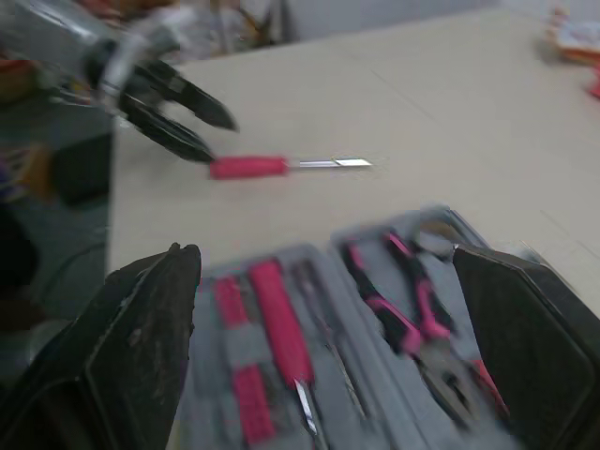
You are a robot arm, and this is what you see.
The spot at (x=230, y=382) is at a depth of 23.1 cm.
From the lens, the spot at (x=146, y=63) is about 33.0 cm away.
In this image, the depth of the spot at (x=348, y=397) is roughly 22.2 cm.
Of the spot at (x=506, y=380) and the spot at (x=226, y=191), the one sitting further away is the spot at (x=226, y=191).
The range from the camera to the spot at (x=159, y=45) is 32.7 cm.
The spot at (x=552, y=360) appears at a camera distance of 6.2 cm.
